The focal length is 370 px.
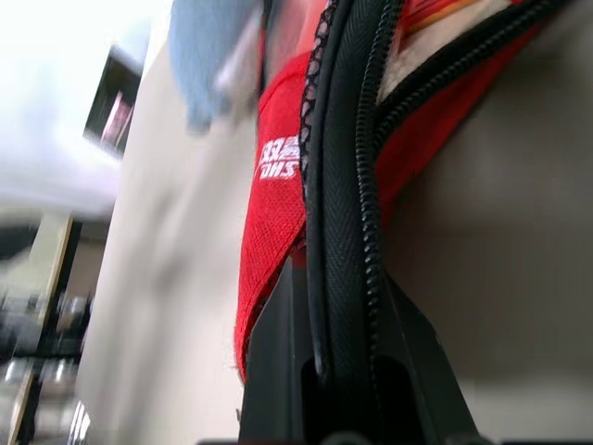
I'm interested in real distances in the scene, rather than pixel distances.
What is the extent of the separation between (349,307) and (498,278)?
0.179 feet

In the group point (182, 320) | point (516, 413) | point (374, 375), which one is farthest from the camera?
point (182, 320)

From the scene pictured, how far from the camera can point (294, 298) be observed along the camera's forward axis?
2.68 inches

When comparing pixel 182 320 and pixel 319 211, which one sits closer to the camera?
pixel 319 211

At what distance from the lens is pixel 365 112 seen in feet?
0.248

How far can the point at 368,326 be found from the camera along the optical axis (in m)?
0.062

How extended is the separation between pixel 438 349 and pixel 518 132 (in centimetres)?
6.6

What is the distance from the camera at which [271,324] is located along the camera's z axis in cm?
6.5

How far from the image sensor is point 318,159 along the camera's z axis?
0.240ft

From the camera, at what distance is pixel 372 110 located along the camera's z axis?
0.252 ft

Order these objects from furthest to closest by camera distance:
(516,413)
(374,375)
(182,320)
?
(182,320) → (516,413) → (374,375)

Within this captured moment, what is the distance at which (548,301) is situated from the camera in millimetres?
85

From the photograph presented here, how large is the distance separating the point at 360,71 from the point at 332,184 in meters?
0.028

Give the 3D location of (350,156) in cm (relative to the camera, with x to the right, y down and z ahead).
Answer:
(1.2, -1.3, 7.1)

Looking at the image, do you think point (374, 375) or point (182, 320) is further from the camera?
point (182, 320)

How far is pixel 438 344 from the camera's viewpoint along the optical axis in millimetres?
66

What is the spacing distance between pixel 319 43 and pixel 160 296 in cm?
28.3

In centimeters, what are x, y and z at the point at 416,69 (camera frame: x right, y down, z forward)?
(3.2, -3.9, 9.2)

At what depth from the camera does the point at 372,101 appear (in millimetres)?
77

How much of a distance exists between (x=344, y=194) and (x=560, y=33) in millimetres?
77

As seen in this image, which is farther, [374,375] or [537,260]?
[537,260]

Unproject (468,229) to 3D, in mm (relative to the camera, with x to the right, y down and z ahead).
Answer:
(50, 2, 103)
